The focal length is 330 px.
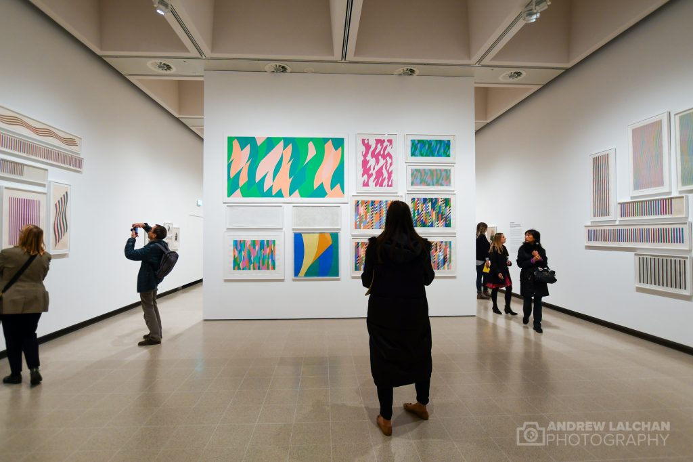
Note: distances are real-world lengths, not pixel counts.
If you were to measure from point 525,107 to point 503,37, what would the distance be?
3.06 m

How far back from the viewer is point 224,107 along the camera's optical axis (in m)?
6.23

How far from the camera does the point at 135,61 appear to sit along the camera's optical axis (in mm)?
5926

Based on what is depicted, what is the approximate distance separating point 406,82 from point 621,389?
228 inches

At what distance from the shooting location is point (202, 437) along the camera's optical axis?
254cm

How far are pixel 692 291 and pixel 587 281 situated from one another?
179 cm

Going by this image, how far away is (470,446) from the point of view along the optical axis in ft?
7.95

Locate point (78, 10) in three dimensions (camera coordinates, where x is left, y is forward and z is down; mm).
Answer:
(4106, 4996, -3379)

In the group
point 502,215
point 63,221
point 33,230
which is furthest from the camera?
point 502,215

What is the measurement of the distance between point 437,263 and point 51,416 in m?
5.70

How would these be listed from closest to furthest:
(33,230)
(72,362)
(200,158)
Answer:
(33,230) < (72,362) < (200,158)

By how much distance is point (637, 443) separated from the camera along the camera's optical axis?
247cm

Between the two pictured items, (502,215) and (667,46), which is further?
(502,215)

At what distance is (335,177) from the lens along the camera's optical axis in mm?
6293

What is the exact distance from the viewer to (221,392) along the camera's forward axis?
3275mm

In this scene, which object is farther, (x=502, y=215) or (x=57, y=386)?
(x=502, y=215)

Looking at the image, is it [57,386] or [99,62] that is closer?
[57,386]

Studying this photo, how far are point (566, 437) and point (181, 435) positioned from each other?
302cm

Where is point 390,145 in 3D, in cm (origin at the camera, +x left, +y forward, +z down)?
(-86, 638, -166)

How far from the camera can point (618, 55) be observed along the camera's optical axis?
5398 millimetres

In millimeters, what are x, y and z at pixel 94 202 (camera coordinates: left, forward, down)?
(4539, 5863, -506)

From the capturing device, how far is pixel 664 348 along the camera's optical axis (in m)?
4.54

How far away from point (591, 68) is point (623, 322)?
4474 mm
